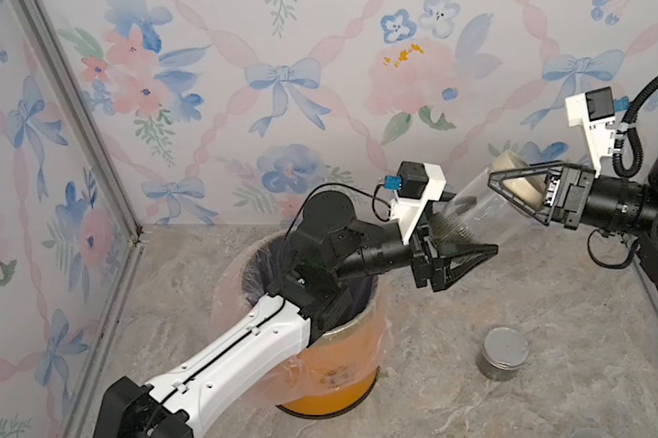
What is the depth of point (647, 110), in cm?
103.1
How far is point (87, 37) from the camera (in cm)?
92.1
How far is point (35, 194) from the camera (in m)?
0.91
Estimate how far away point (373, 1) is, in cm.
88.4
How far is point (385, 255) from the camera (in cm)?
61.7
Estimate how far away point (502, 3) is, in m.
0.88
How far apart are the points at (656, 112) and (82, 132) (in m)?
1.14
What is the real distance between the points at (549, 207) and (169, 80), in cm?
77.1
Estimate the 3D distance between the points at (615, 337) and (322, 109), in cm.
74.8
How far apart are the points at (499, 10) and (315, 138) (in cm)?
41.8
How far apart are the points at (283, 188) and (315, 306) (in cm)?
65.8
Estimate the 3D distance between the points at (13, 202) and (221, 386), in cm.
60.8
